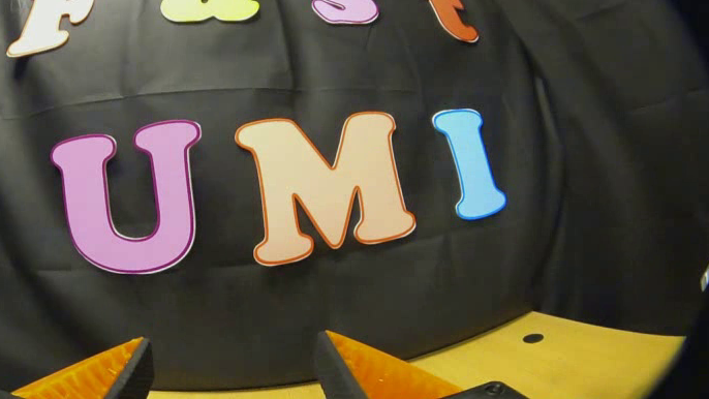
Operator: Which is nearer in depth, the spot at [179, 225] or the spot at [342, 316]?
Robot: The spot at [179, 225].
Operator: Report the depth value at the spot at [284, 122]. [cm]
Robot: 62.8cm.
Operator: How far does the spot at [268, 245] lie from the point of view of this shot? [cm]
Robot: 59.6cm.
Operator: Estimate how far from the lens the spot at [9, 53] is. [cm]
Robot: 37.6cm.
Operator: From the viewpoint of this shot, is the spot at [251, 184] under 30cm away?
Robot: No.
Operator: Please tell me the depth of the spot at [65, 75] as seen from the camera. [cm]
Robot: 45.1cm.
